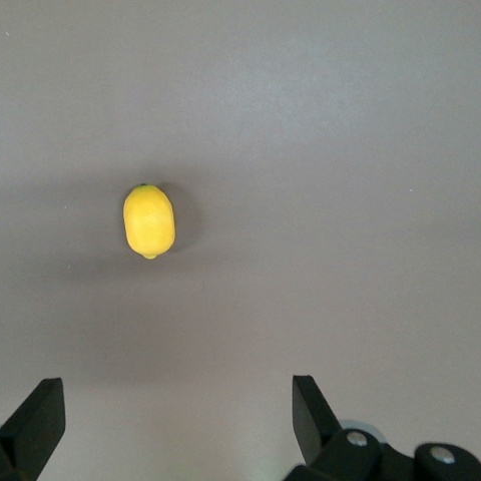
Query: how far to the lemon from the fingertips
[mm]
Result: 302
